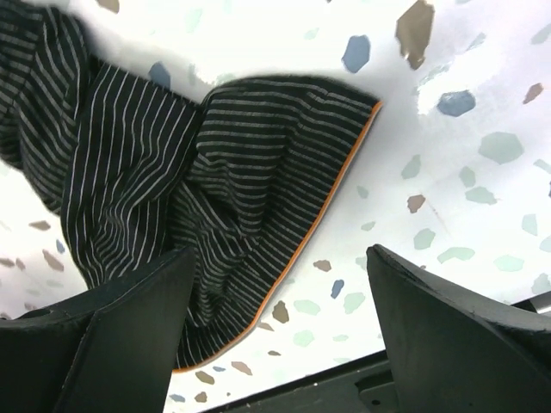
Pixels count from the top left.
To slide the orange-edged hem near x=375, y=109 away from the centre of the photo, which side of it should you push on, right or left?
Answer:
Left.
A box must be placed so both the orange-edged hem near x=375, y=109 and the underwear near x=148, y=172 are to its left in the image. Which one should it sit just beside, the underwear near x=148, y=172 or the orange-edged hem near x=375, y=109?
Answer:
The orange-edged hem.
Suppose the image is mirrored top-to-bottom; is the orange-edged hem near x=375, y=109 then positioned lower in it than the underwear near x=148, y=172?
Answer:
Yes.
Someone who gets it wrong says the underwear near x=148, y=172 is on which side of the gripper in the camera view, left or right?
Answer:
Right.
